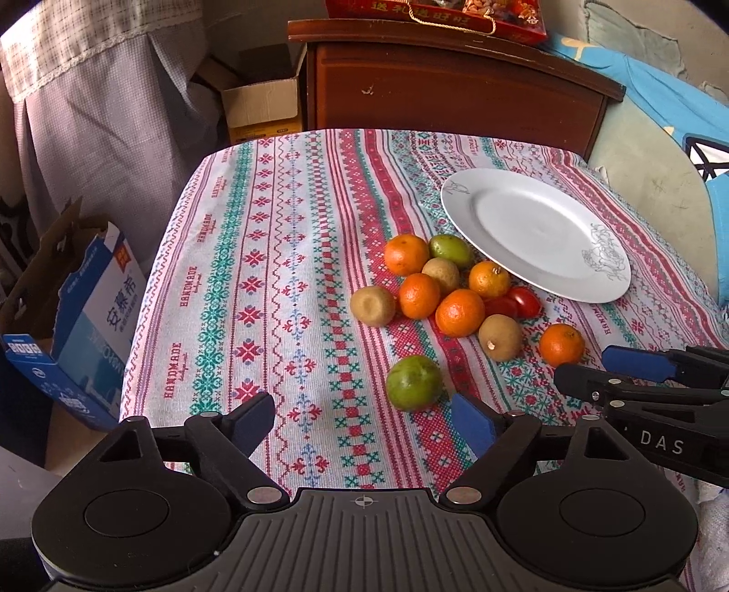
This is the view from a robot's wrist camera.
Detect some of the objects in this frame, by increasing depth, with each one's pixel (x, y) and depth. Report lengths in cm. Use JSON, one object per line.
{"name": "green round fruit", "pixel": [414, 382], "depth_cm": 16.3}
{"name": "brown kiwi", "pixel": [500, 336], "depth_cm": 19.1}
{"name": "brown kiwi", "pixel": [373, 306], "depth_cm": 20.4}
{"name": "red tomato", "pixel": [503, 305], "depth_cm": 21.7}
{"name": "red tomato", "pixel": [529, 305], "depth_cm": 22.2}
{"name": "brown kiwi", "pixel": [445, 272], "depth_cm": 22.4}
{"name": "green round fruit", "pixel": [453, 248], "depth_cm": 24.1}
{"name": "white oval plate", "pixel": [544, 237], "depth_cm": 28.6}
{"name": "brown wooden cabinet", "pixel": [363, 73], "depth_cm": 33.8}
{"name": "brown cardboard box", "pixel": [270, 108], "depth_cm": 45.8}

